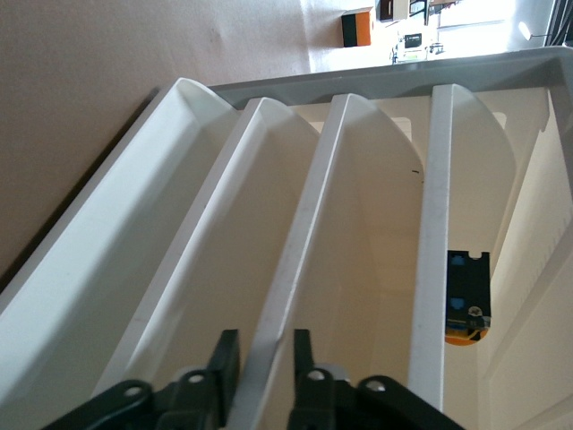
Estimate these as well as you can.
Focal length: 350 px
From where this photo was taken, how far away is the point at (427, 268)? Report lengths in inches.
5.9
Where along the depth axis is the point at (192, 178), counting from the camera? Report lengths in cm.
28.1
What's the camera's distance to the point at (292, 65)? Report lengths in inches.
21.1
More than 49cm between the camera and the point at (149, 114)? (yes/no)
No.
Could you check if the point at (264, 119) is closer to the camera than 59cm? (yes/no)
Yes.
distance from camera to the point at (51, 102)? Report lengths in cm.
20.3
